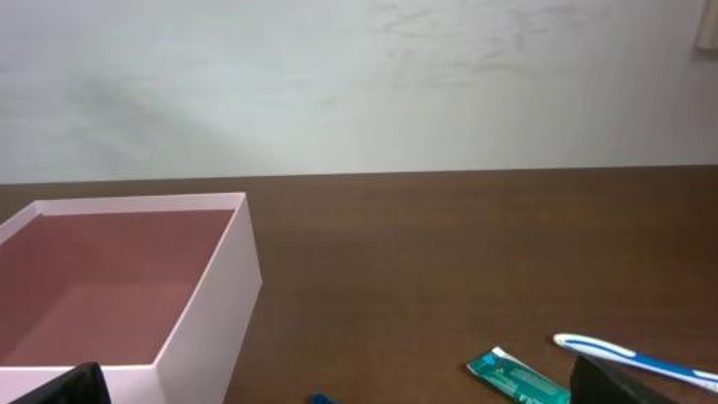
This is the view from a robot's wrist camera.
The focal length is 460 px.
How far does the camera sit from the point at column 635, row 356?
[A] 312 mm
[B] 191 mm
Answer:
[A] 312 mm
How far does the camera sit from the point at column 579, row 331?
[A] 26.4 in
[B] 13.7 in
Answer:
[B] 13.7 in
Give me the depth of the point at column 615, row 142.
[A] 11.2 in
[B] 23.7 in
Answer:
[B] 23.7 in
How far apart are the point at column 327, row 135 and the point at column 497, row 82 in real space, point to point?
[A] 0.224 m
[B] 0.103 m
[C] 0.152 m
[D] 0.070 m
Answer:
[A] 0.224 m
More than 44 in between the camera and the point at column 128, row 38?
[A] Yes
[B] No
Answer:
[B] No
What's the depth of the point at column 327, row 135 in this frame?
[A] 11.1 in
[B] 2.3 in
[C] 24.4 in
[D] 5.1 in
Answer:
[C] 24.4 in
